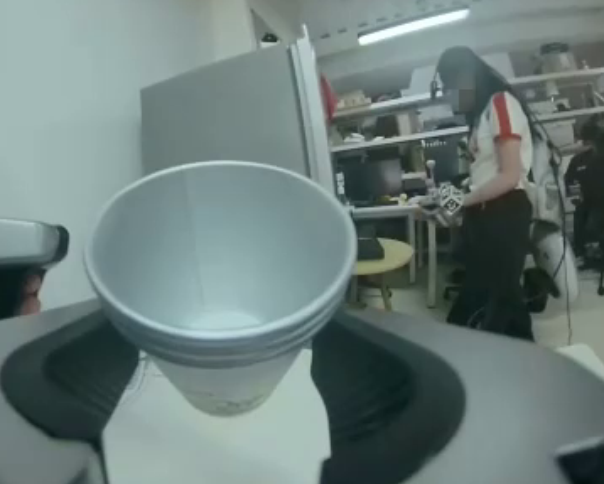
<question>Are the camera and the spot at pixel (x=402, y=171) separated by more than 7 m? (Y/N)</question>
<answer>N</answer>
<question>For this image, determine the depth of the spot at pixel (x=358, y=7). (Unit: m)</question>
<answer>approx. 2.128 m</answer>
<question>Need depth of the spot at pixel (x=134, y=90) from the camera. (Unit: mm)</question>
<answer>approx. 671 mm</answer>
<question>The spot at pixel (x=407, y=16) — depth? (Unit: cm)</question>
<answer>approx. 236.4 cm</answer>
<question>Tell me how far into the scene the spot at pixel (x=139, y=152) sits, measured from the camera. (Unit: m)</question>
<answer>approx. 0.737 m</answer>
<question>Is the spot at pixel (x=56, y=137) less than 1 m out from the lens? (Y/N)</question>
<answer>Y</answer>
